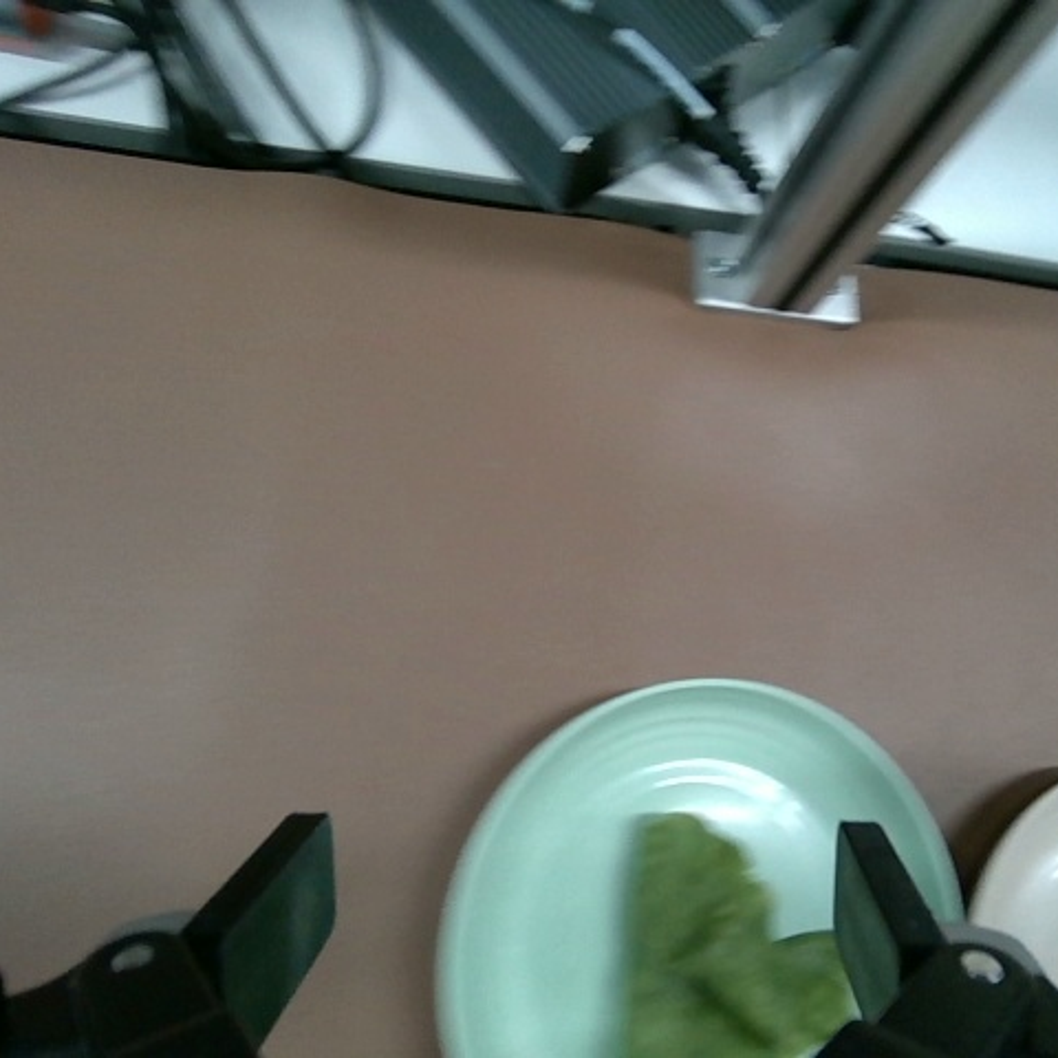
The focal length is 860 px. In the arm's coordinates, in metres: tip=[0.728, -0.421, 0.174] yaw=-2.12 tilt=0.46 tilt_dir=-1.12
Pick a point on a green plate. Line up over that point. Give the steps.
Green plate: pixel (752, 759)
Going straight down, the gripper lands at: (503, 833)
Offset right in the image ≈ 0.100 m
Offset up in the image ≈ 0.026 m
Image right, in the arm's axes = (cos(yaw), sin(yaw)) = (cos(-2.12), sin(-2.12)) = (-0.522, -0.853)
Image up, in the arm's axes = (-sin(yaw), cos(yaw)) = (0.853, -0.522)
Move = offset right · image right + offset up · image up = 0.100 · (-0.522, -0.853) + 0.026 · (0.853, -0.522) = (-0.030, -0.099) m
Target = tip + move = (0.728, -0.421) + (-0.030, -0.099) = (0.698, -0.520) m
Distance to move = √((-0.030)² + (-0.099)²) = 0.103 m
Lined up already (within 0.02 m)? 0.103 ≥ 0.02, so no
